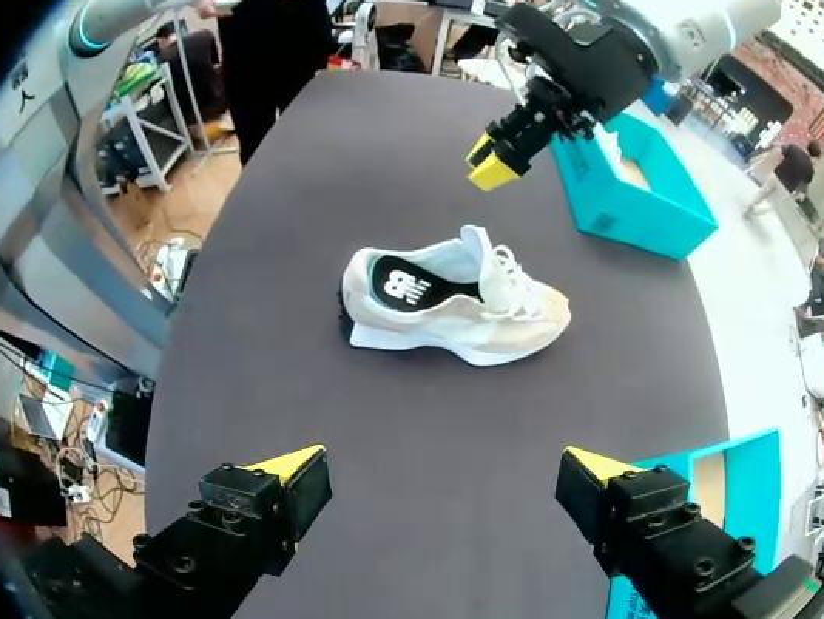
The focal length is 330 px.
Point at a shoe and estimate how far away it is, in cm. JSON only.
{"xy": [451, 309], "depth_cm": 31.3}
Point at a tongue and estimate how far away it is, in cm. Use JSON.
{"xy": [493, 283], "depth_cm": 30.8}
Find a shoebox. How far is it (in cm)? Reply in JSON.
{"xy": [641, 198], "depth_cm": 44.4}
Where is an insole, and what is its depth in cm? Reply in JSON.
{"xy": [403, 286], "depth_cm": 33.8}
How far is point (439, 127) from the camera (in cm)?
60.8
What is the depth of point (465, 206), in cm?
51.6
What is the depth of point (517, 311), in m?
0.357
